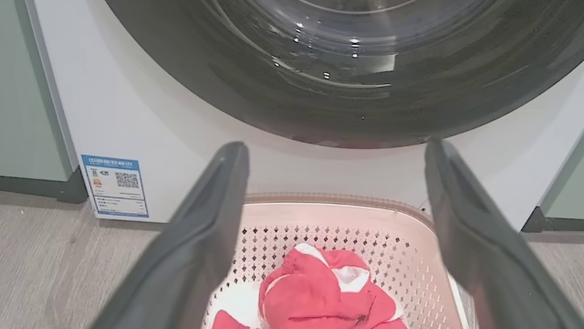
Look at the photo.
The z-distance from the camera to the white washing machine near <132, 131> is 54.6 centimeters.
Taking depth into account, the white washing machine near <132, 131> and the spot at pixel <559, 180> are 56.9 centimeters apart.
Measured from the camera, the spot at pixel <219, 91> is 45.5 centimeters away.
